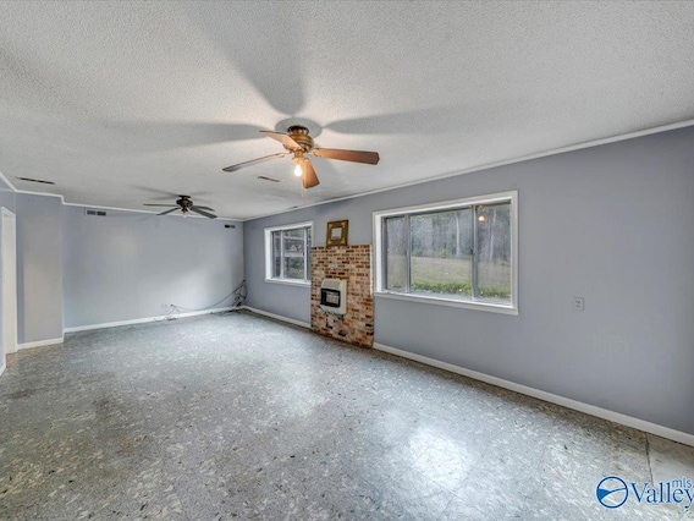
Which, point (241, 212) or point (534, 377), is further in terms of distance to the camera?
point (241, 212)

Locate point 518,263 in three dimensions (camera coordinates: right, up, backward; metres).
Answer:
(1.80, -0.03, -3.30)

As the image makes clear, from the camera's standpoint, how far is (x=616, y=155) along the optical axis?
2.74 meters

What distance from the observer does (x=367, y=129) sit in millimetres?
2409

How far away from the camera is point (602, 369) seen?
9.22ft

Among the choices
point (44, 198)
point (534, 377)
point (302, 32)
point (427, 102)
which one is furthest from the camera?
point (44, 198)

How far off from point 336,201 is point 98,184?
3.51 metres

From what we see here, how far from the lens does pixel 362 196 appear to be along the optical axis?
191 inches

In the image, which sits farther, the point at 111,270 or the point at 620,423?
the point at 111,270

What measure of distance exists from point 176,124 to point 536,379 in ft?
13.3

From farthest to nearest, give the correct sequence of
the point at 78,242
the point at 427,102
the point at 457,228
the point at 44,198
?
1. the point at 78,242
2. the point at 44,198
3. the point at 457,228
4. the point at 427,102

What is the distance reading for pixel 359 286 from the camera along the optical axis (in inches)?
193

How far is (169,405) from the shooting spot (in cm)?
285

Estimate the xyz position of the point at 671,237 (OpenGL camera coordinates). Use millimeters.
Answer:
(2526, 178, -2511)

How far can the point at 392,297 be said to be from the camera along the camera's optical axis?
4494 mm

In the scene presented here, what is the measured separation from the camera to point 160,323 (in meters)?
6.21

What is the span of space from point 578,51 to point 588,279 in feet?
6.78

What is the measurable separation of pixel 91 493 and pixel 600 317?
4.08 metres

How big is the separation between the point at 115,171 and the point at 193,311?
14.4 ft

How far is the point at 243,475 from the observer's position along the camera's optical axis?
1.98 m

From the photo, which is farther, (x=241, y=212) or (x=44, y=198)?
(x=241, y=212)

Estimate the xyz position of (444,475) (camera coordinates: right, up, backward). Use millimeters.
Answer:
(638, -1432, -2054)

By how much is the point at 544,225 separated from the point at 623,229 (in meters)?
0.58
